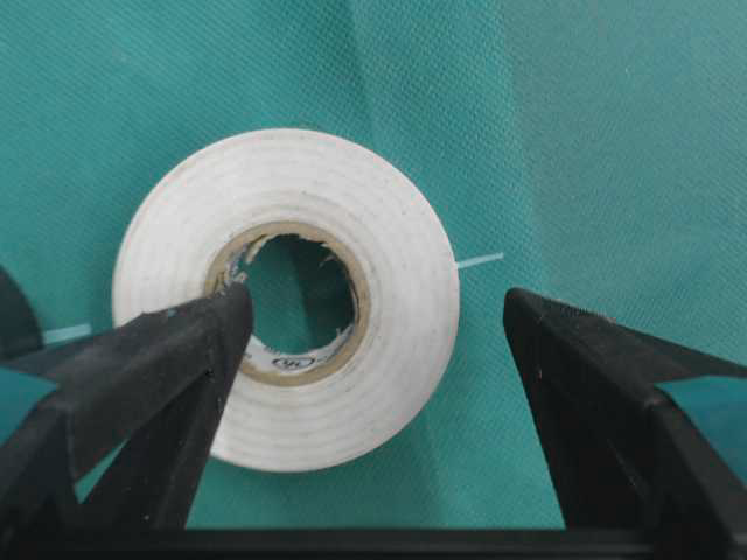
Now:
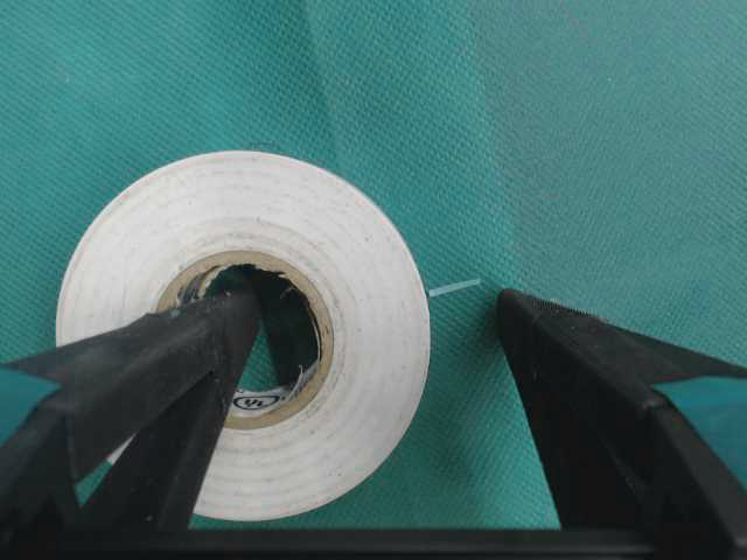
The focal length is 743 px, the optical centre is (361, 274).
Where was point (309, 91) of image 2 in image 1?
[349, 75]
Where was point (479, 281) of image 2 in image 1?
[502, 255]
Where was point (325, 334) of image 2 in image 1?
[362, 299]
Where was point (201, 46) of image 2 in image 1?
[249, 30]
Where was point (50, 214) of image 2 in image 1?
[104, 184]
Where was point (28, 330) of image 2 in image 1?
[80, 293]
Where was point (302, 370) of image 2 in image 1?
[339, 333]
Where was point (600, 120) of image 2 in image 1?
[617, 108]
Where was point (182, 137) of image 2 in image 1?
[229, 115]
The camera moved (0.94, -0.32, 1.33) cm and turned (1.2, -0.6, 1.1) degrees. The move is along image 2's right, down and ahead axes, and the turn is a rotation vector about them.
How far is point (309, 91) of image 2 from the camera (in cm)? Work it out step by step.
In image 1: (349, 75)
Lens distortion: small
Corrected for the turn = (349, 75) rotated by (-1.2, 0.6, -1.1) degrees = (353, 92)
Parallax in x = 353 - 309 = 44 px
Pixels from centre = 353 - 361 = -8 px
Depth = (focal length × move right - pixels from centre × move ahead) / parallax = (743 × 0.94 - (-8) × 1.33) / 44 = (698.42 - (-10.64)) / 44 = 709.06 / 44 = 16.1 cm
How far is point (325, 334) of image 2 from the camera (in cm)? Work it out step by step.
In image 1: (362, 299)
Lens distortion: small
Corrected for the turn = (362, 299) rotated by (-1.2, 0.6, -1.1) degrees = (370, 314)
Parallax in x = 370 - 325 = 45 px
Pixels from centre = 370 - 361 = 9 px
Depth = (focal length × move right - pixels from centre × move ahead) / parallax = (743 × 0.94 - 9 × 1.33) / 45 = (698.42 - 11.97) / 45 = 686.45 / 45 = 15.3 cm
